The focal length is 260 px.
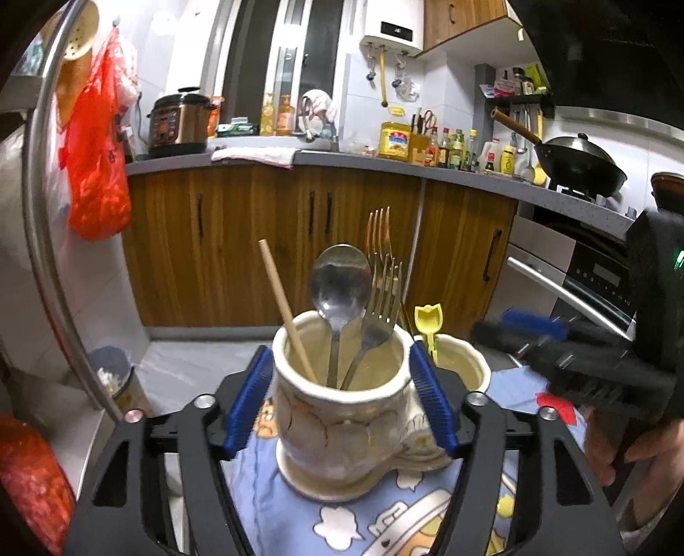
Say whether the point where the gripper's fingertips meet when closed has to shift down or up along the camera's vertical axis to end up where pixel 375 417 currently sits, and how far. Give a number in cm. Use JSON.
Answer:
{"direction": "down", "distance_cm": 3.7}

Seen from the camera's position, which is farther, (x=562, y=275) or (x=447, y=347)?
(x=562, y=275)

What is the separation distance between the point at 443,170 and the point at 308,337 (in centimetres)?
82.7

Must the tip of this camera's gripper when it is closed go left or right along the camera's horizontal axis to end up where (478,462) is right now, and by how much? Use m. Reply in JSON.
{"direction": "right", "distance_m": 0.036}

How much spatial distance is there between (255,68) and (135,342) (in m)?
1.588

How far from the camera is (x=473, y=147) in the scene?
1.101 m

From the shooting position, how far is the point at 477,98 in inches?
42.13

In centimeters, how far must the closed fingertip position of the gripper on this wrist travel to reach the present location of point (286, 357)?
3.5

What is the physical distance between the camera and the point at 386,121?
1.244 meters

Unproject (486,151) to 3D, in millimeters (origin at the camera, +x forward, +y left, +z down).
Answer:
(1063, -723, -661)

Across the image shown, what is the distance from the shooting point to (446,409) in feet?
0.250

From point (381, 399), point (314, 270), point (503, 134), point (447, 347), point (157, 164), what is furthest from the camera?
point (503, 134)

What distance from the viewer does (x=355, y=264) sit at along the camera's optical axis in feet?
0.535

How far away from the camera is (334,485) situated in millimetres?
169

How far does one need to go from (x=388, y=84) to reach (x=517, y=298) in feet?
4.425

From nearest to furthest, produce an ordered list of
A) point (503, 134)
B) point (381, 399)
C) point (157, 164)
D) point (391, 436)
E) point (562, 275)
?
1. point (381, 399)
2. point (391, 436)
3. point (562, 275)
4. point (157, 164)
5. point (503, 134)

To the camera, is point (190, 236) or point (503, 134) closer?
point (190, 236)

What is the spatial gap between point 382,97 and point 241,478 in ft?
5.408

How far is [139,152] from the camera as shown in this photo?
2.429 feet

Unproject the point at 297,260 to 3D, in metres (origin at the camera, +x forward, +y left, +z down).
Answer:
(0.981, 0.170, -0.084)

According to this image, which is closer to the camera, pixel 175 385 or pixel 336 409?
pixel 336 409

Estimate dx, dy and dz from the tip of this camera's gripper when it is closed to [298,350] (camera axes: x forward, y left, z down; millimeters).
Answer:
(21, 26, 5)

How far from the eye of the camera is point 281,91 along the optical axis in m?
1.226

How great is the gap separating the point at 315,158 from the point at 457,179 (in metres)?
0.465

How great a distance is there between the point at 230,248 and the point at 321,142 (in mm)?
720

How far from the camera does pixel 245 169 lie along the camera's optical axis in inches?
30.94

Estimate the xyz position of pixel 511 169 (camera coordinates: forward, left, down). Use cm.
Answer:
(102.2, -83.1, -56.1)
